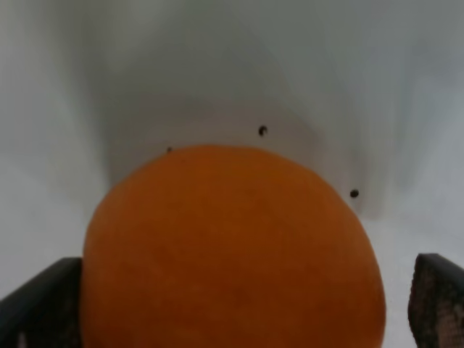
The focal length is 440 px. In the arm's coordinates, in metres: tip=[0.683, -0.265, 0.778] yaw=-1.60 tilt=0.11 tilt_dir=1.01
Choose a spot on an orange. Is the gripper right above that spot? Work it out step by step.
Orange: pixel (233, 254)
Spot straight below the gripper: (242, 284)
Error right in the picture ≈ -0.002 m
Error up in the picture ≈ 0.016 m
Picture right, in the arm's axes = (cos(yaw), sin(yaw)) = (cos(-1.60), sin(-1.60)) = (-0.029, -1.000)
Picture up, in the arm's axes = (-sin(yaw), cos(yaw)) = (1.000, -0.029)
Move = error right × picture right + error up × picture up = -0.002 × (-0.029, -1.000) + 0.016 × (1.000, -0.029) = (0.016, 0.002) m
Goal = tip + move = (0.683, -0.265) + (0.016, 0.002) = (0.699, -0.263) m
Distance to move = √(0.016² + 0.002²) = 0.016 m
Lined up (within 0.02 m)? 0.016 < 0.02, so yes
